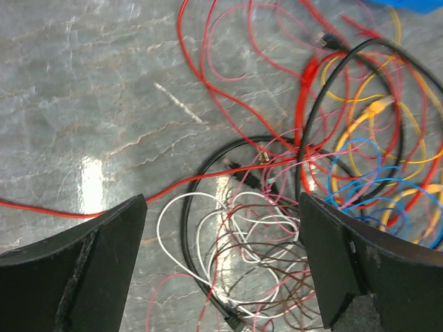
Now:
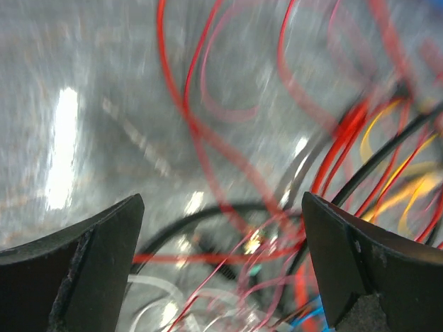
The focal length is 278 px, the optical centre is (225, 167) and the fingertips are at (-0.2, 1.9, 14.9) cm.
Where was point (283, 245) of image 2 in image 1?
[286, 158]
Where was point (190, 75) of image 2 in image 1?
[202, 58]
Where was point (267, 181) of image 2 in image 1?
[265, 119]
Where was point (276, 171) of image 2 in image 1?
[268, 112]
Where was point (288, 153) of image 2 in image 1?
[273, 100]
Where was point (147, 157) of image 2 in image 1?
[186, 112]
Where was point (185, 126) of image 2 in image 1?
[205, 91]
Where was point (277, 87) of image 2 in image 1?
[255, 60]
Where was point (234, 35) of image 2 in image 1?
[222, 32]
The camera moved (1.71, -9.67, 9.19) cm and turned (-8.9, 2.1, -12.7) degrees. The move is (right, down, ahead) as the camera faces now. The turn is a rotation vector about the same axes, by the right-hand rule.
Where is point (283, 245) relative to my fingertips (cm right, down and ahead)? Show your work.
Same point in image 1: (286, 158)
Lens distortion: small
Corrected for the turn = (286, 158) rotated by (8.9, -2.1, 12.7) degrees = (281, 128)
Parallax in y = 128 − 245 = -117 px
Pixels from centre = 128 − 167 = -39 px
Depth = (focal length × move down − pixels from centre × move ahead) / parallax = (278 × (-9.67) − (-39) × 9.19) / (-117) = (-2688.26 − (-358.41)) / (-117) = -2329.85 / (-117) = 19.9 cm
Right of the camera = (x − centre x) × depth / focal length = (283 − 225) × 19.9 / 278 = 4.2 cm
Down from the camera = (y − centre y) × depth / focal length = (245 − 167) × 19.9 / 278 = 5.6 cm
Offset = (right, down, depth) − fingertips = (4.2, 5.6, 19.9) − (-0.2, 1.9, 14.9) = (4.4, 3.7, 5.0) cm
If I closed now, would that point be between the fingertips? no
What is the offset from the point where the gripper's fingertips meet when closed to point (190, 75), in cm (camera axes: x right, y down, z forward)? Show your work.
Same point in image 1: (202, 58)
Lens distortion: small
Corrected for the turn = (202, 58) rotated by (8.9, -2.1, 12.7) degrees = (221, 1)
Parallax in y = 1 − 75 = -74 px
Pixels from centre = 1 − 167 = -166 px
Depth = (focal length × move down − pixels from centre × move ahead) / parallax = (278 × (-9.67) − (-166) × 9.19) / (-74) = (-2688.26 − (-1525.54)) / (-74) = -1162.72 / (-74) = 15.7 cm
Right of the camera = (x − centre x) × depth / focal length = (190 − 225) × 15.7 / 278 = -2.0 cm
Down from the camera = (y − centre y) × depth / focal length = (75 − 167) × 15.7 / 278 = -5.2 cm
Offset = (right, down, depth) − fingertips = (-2.0, -5.2, 15.7) − (-0.2, 1.9, 14.9) = (-1.8, -7.1, 0.8) cm
If I closed now, would that point be between the fingertips? no
